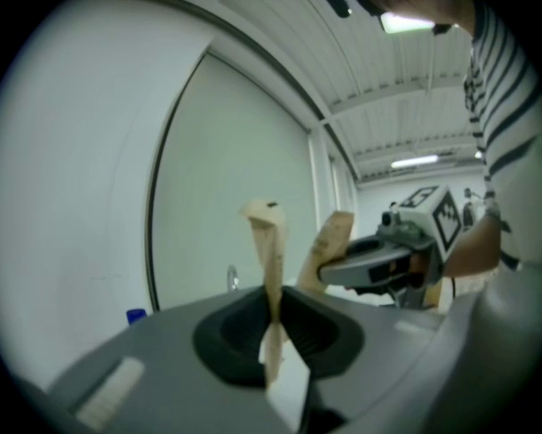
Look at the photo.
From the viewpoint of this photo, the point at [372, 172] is 11.3 feet away.
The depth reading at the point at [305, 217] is 4.3 feet.
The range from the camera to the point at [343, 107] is 4.6 feet.
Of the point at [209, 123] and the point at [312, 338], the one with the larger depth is the point at [209, 123].
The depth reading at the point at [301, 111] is 4.5 feet.
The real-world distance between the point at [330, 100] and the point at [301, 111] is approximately 1.8 feet.
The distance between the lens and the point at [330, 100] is 4.7 feet.
